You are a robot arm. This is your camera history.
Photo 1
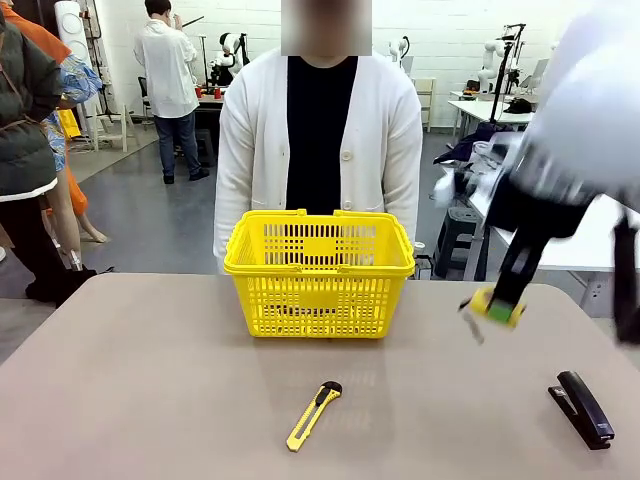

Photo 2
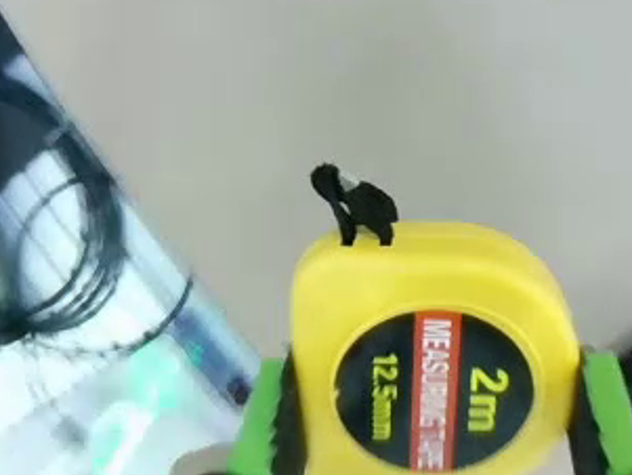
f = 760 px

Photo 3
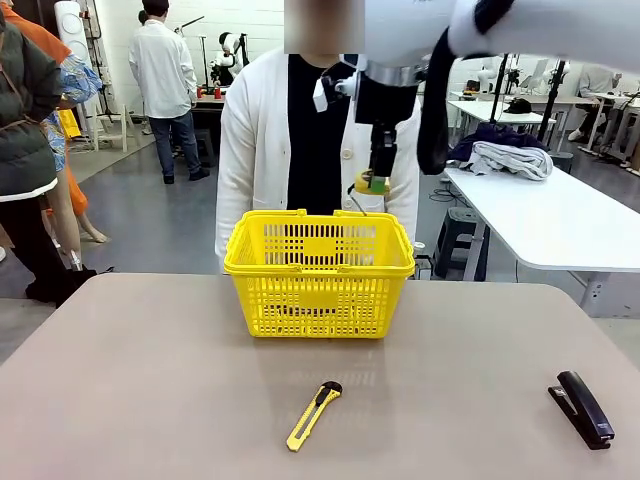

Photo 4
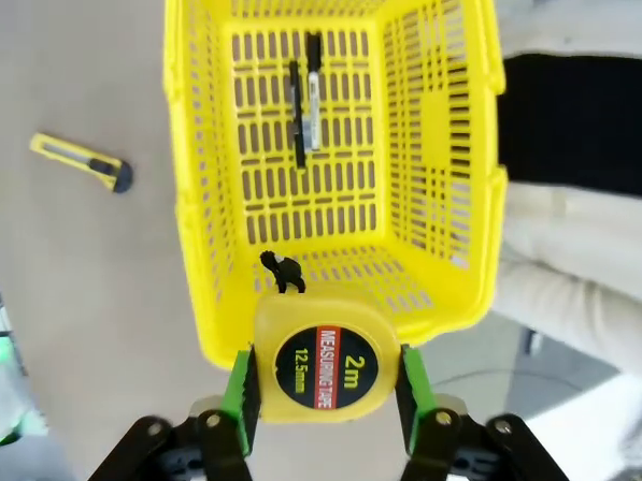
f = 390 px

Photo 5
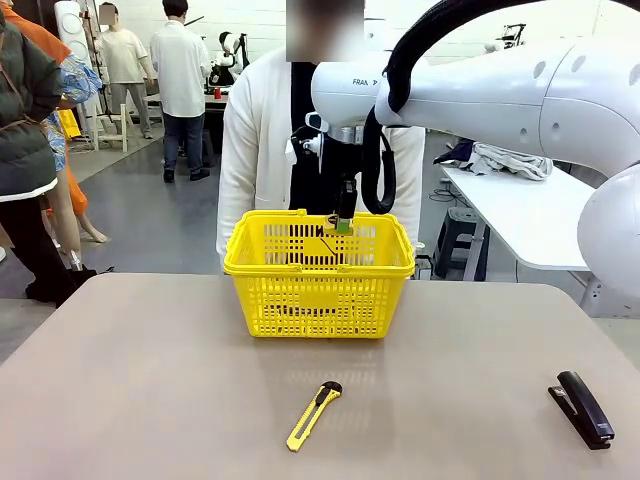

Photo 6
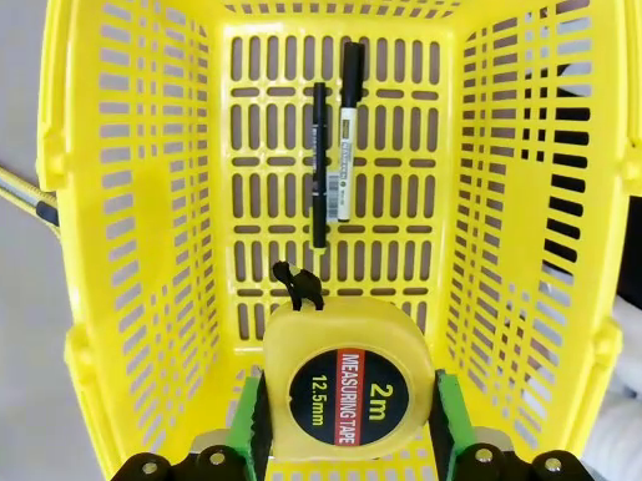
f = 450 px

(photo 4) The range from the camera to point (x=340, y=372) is 0.129 m.
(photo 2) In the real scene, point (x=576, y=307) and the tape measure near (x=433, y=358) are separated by 0.311 m, point to point.
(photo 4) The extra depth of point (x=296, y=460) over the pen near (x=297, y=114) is 0.148 m.
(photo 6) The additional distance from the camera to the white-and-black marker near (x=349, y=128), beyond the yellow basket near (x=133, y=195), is 0.107 m.
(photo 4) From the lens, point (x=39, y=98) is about 0.363 m away.
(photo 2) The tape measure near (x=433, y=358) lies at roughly 0.130 m from the camera.
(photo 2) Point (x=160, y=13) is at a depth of 0.377 m.
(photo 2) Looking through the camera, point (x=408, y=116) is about 0.384 m away.
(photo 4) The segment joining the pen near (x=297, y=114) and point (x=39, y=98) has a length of 0.323 m.
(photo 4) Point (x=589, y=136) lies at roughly 0.298 m from the camera.
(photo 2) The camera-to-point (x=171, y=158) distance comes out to 0.405 m.
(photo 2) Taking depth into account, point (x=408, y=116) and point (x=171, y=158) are 0.129 m apart.
